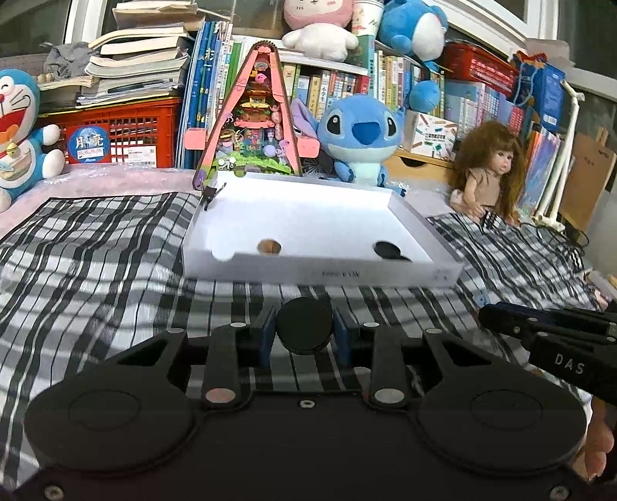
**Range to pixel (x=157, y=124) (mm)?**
Its depth is about 438 mm.

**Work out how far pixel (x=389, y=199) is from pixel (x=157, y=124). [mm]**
Looks like 437 mm.

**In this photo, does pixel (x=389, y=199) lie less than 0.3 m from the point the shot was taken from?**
No

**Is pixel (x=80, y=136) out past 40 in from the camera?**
No

